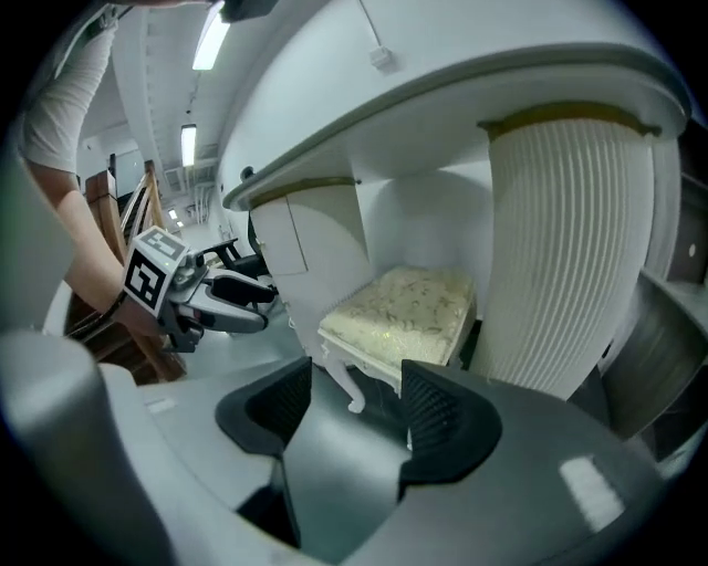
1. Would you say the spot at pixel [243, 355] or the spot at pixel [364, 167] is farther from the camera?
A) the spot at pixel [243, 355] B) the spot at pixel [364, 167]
A)
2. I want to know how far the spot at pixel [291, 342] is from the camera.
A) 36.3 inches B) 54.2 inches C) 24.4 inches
A)
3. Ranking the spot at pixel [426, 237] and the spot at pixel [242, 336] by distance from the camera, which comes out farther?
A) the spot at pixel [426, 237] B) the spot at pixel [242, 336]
B)
